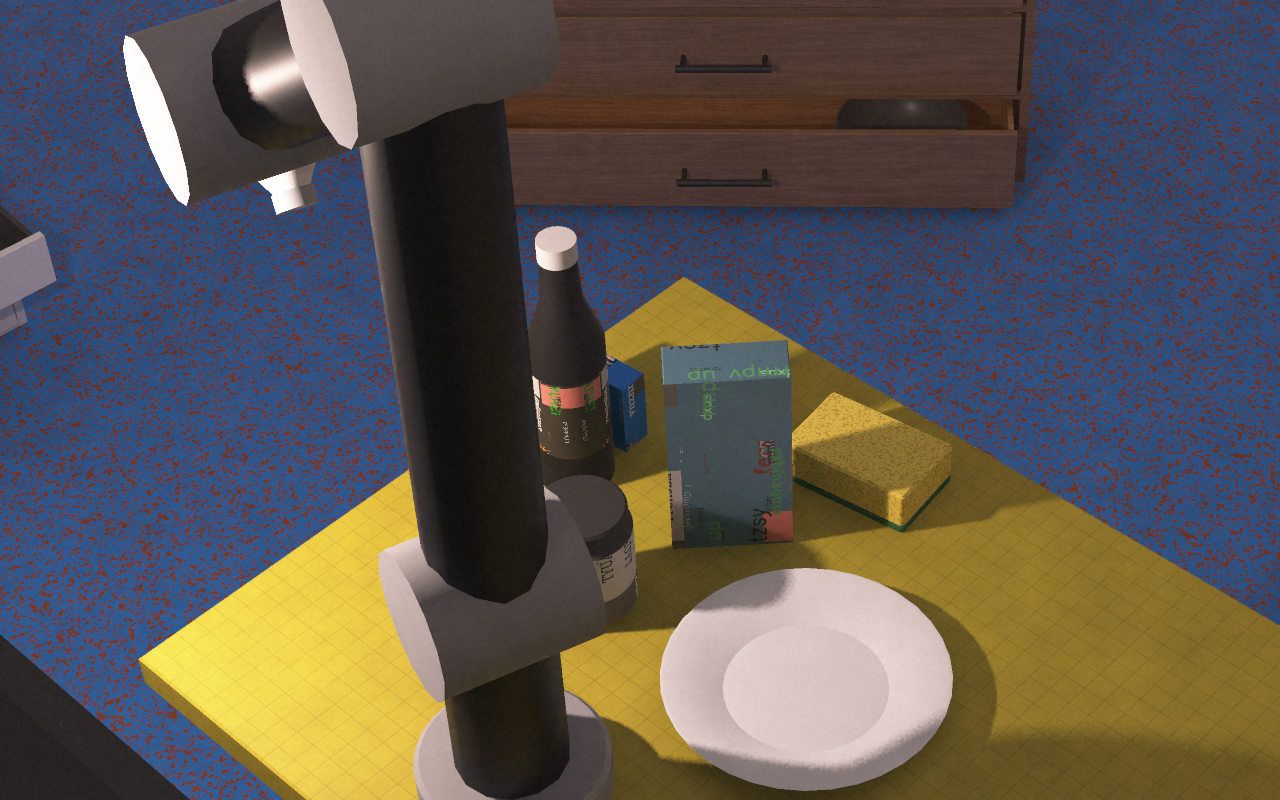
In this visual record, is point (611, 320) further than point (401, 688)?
Yes

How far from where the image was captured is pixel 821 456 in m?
1.889

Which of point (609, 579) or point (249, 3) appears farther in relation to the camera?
point (609, 579)

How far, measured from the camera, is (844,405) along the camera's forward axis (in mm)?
1929

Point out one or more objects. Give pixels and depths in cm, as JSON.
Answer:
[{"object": "plate", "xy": [806, 679], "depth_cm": 177.2}, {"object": "bottle", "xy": [568, 367], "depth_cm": 183.4}]

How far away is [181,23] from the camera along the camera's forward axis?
143.6cm

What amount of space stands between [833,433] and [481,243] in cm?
61.3

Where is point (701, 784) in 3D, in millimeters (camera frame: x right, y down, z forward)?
(42, 264, 1712)

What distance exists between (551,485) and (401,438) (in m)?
1.576

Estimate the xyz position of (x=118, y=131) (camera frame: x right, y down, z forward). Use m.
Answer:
(-0.815, -0.420, 3.898)

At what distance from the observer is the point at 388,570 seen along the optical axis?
157.4 cm

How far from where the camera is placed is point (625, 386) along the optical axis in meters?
1.916

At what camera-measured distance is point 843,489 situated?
189.0 centimetres

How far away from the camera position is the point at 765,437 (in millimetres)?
1801

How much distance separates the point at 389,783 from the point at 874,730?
338 mm

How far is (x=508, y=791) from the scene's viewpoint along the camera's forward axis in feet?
5.449

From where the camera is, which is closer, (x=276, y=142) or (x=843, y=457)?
(x=276, y=142)

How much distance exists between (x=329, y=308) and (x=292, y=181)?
74.30 inches
